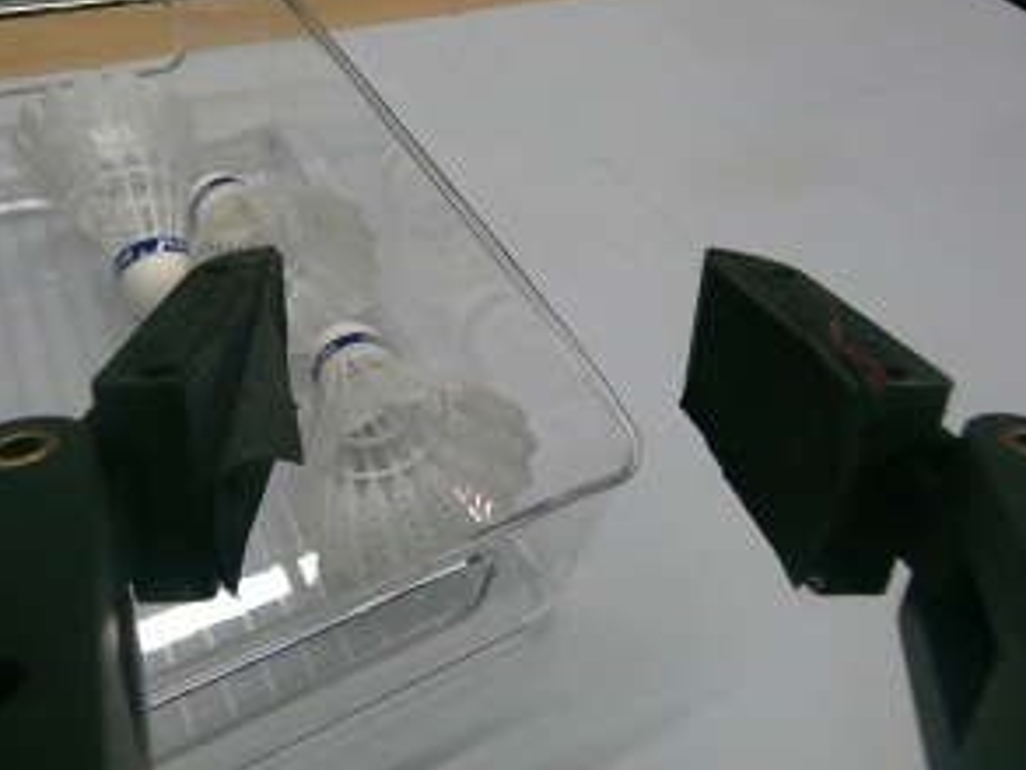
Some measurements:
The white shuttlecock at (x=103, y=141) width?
6.5 cm.
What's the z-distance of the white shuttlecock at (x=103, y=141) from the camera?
25.0 cm.
